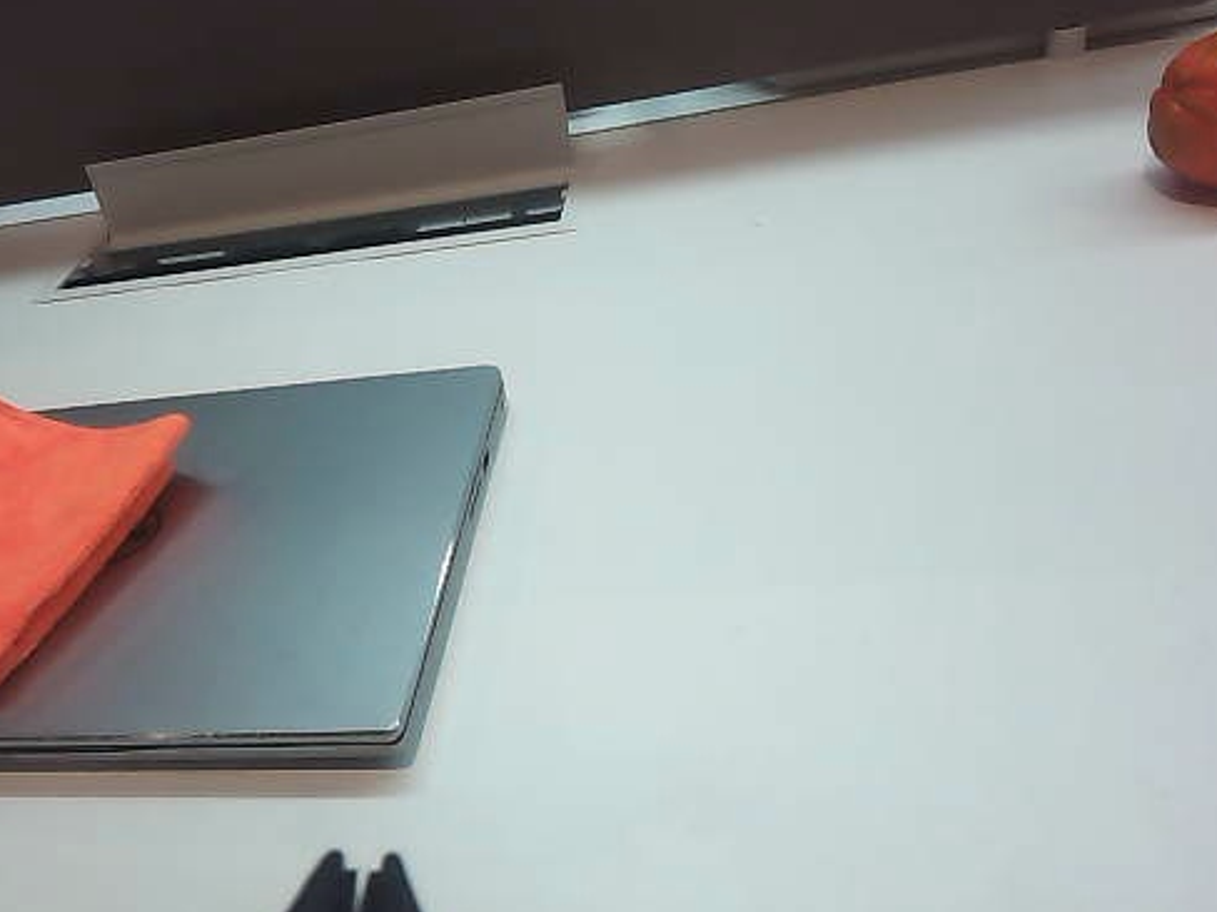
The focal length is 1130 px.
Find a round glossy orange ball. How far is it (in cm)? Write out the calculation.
Position in the image: (1205, 105)
Opposite edges: (1200, 41), (1200, 183)
Apparent span = 183 - 41 = 142 px
True span ≈ 6.7 cm
Distance from the camera = focal length × true span / apparent span = 1130 × 6.7 / 142 = 53.3 cm
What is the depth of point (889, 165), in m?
0.674
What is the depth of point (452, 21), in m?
0.774
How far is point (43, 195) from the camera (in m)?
0.924
